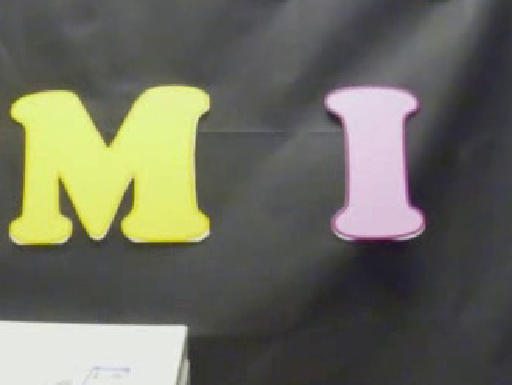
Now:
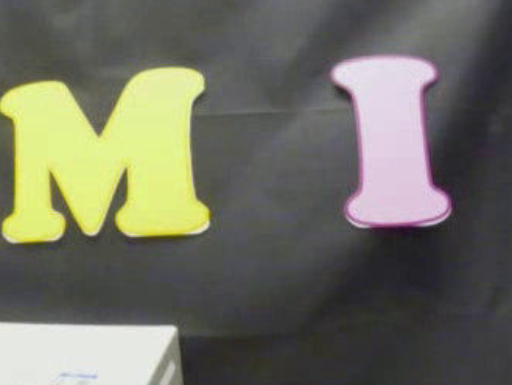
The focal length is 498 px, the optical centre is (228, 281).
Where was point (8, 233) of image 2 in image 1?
[14, 234]
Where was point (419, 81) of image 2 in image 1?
[403, 111]
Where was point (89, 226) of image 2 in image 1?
[95, 231]
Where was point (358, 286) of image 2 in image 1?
[341, 292]
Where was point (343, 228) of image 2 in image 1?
[329, 240]
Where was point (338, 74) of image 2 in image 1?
[331, 101]
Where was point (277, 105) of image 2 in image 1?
[275, 126]
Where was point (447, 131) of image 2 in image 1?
[424, 156]
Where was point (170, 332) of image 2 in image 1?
[182, 331]
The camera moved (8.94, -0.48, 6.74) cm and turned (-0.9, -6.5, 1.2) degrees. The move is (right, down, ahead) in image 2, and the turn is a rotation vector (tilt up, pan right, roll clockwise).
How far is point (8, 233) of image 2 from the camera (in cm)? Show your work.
Match in image 1: (14, 234)
Lens distortion: too large to triangulate
Depth by eye ≈ 79.1 cm
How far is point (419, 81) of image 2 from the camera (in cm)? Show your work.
Match in image 1: (403, 111)
Lens distortion: too large to triangulate
Depth by eye ≈ 69.1 cm
